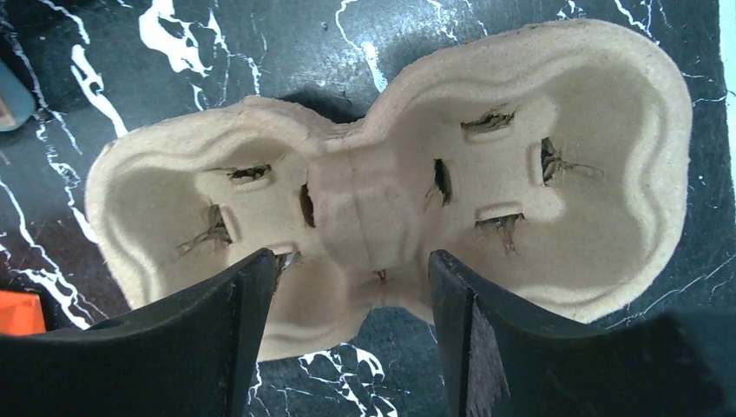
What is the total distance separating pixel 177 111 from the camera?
7.79 inches

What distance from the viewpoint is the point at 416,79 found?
0.118m

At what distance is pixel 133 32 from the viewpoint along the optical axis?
0.186 meters

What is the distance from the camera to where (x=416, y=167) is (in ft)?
0.480

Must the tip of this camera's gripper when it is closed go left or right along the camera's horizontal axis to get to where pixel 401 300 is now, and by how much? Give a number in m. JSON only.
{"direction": "right", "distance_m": 0.021}

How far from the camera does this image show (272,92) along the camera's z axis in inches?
7.47

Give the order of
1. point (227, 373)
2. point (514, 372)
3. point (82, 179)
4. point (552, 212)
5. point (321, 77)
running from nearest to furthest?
1. point (514, 372)
2. point (227, 373)
3. point (552, 212)
4. point (321, 77)
5. point (82, 179)

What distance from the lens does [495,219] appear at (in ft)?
0.561

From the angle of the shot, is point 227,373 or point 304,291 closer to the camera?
point 227,373

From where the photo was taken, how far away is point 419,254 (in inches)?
5.76

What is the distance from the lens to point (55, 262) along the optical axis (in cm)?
24.2

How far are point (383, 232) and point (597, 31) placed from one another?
91 millimetres

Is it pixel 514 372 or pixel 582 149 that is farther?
pixel 582 149

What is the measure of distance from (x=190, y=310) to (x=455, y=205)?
0.390ft

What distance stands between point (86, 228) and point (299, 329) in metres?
0.163

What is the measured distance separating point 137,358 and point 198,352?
0.074ft

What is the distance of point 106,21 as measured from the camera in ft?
0.606

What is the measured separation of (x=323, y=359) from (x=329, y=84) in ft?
0.569

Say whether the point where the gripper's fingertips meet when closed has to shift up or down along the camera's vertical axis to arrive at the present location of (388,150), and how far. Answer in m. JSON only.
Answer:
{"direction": "up", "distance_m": 0.039}

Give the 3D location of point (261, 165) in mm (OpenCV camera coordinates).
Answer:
(-48, -21, 170)

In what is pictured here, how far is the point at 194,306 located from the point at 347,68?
0.136m

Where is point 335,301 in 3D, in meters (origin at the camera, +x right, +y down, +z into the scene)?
(-0.014, 0.039, 0.165)

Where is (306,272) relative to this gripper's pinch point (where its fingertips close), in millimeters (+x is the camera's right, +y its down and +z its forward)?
(-23, 12, 36)

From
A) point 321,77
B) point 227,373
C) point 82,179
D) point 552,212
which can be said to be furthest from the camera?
point 82,179

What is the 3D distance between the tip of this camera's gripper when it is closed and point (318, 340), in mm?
45

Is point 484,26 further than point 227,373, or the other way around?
point 484,26

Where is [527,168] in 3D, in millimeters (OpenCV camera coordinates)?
(68, -19, 161)
